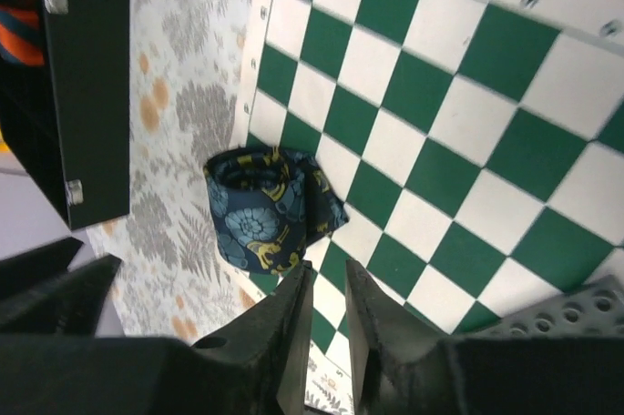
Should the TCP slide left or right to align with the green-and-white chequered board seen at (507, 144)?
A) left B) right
B
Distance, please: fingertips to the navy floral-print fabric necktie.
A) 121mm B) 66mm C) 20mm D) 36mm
A
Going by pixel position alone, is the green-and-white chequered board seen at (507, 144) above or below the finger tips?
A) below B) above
B
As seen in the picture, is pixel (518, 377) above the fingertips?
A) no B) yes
A
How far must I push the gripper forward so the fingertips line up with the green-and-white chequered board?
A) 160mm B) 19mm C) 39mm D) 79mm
D
